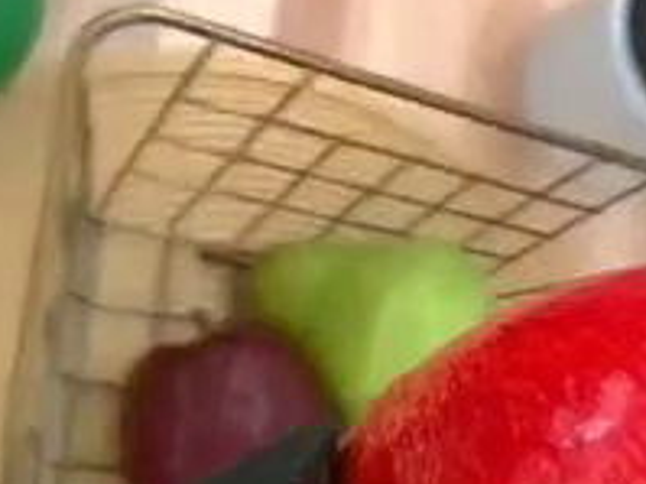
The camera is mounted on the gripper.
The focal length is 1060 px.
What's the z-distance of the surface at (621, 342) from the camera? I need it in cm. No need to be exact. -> 9 cm
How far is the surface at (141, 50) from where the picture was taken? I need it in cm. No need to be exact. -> 43 cm
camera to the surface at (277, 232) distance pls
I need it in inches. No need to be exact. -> 17 in
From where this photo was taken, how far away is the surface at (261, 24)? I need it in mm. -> 449 mm
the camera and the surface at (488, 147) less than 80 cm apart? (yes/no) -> yes
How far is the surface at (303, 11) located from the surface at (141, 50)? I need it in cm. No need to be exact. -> 7 cm
